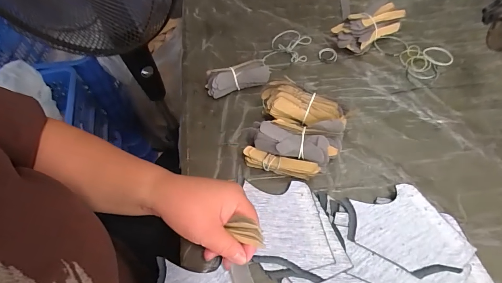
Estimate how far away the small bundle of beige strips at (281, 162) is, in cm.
41.0
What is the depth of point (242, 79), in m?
0.48
